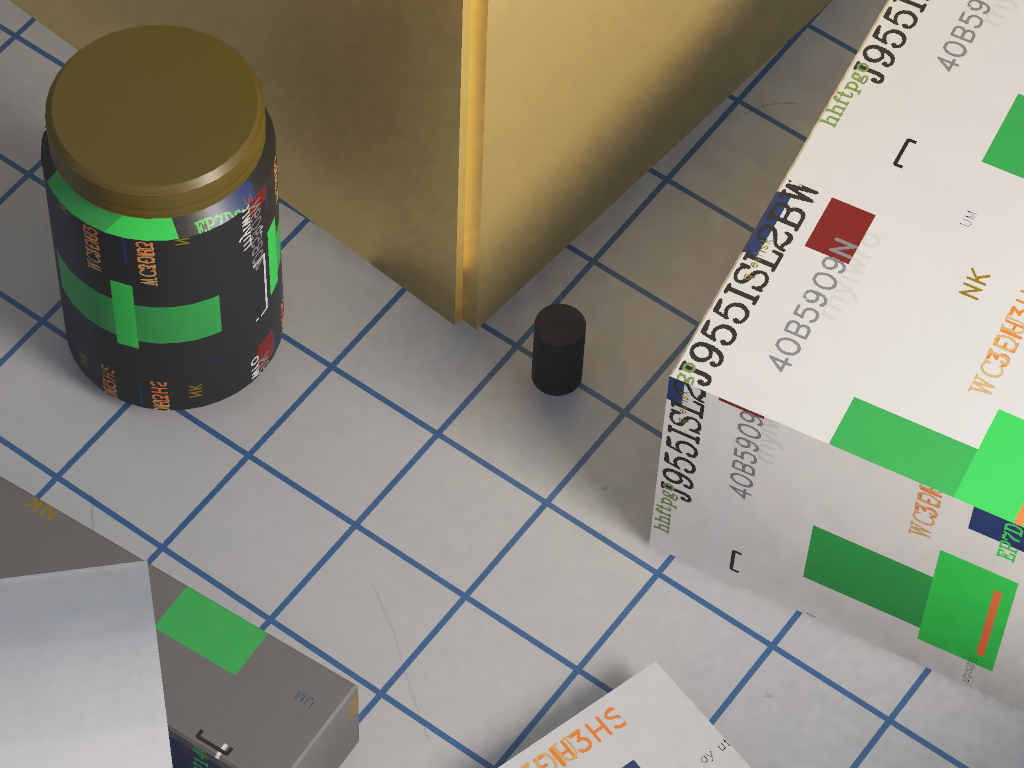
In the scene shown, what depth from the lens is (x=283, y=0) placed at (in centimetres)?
103.0

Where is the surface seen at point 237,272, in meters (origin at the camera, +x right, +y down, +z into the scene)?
(-0.083, -0.034, 1.018)

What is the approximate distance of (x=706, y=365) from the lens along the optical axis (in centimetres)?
97.0

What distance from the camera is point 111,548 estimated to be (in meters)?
1.000

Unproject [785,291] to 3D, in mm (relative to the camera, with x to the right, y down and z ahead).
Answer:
(80, -27, 986)

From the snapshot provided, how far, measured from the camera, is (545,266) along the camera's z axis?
1.106 metres

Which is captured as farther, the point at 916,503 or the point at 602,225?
the point at 602,225

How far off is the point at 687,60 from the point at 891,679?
21.8 cm

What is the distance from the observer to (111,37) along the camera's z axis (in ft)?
3.298

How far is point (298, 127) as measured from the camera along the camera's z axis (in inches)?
42.41

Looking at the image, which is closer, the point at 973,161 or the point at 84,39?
the point at 973,161

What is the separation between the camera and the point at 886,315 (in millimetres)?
982

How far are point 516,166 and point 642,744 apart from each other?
18.3 cm

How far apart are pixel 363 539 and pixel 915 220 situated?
197 millimetres

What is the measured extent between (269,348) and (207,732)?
15.1 centimetres

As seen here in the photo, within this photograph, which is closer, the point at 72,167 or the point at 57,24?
the point at 72,167

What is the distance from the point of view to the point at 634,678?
1004mm
